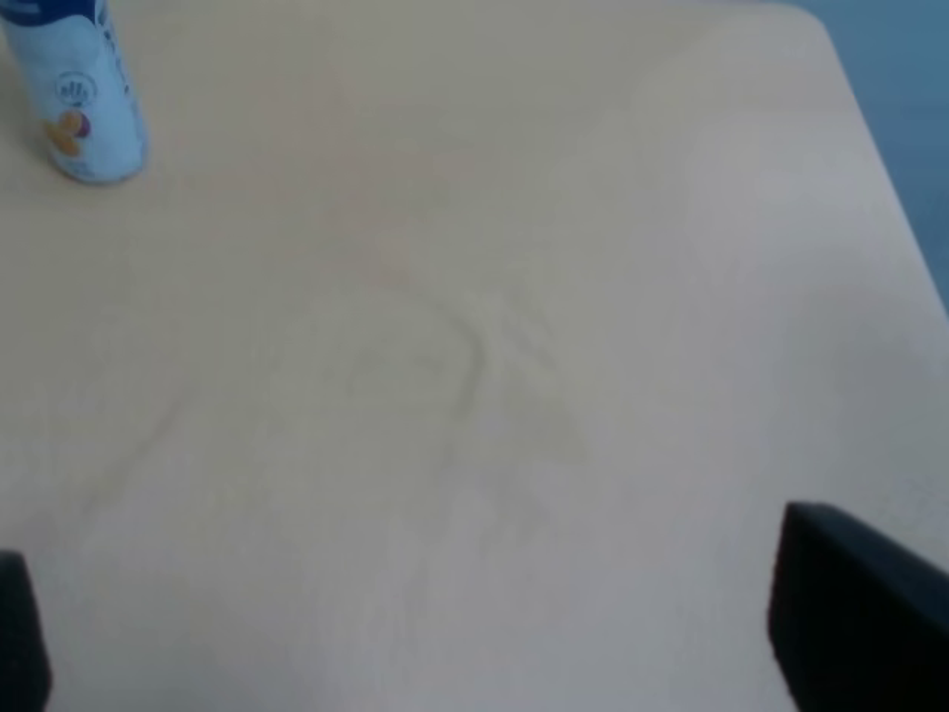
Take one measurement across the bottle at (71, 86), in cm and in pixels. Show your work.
True size ≈ 4.9 cm
Opposite edges: (29, 100), (127, 69)
Size in the image = √((127 - 29)² + (100 - 69)²) = 103 px
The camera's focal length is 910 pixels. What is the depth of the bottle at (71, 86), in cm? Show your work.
Depth = focal length × true size / size in the image = 910 × 4.9 / 103 = 43.3 cm
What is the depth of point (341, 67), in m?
0.57
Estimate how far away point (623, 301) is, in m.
0.48
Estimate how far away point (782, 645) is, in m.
0.12
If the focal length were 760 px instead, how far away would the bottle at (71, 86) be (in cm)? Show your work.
Depth = focal length × true size / size in the image = 760 × 4.9 / 103 = 36.2 cm
